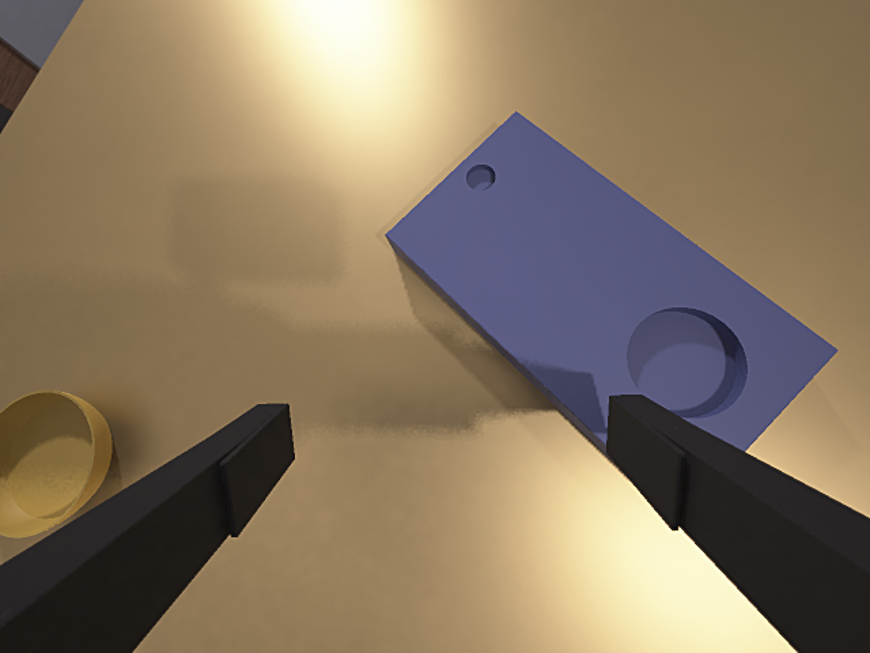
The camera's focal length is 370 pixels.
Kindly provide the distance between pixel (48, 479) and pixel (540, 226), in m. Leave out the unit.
0.251
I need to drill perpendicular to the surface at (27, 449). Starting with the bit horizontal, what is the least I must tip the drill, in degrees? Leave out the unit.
90
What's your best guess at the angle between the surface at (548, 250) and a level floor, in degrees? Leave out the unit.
0
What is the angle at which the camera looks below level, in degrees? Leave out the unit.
76
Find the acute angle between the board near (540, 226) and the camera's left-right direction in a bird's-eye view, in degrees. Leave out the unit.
46
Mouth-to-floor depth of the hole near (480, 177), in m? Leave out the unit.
0.004
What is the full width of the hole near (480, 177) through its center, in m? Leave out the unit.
0.013
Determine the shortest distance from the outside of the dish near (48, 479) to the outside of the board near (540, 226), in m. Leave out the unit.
0.155
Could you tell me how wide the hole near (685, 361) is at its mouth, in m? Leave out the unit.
0.041
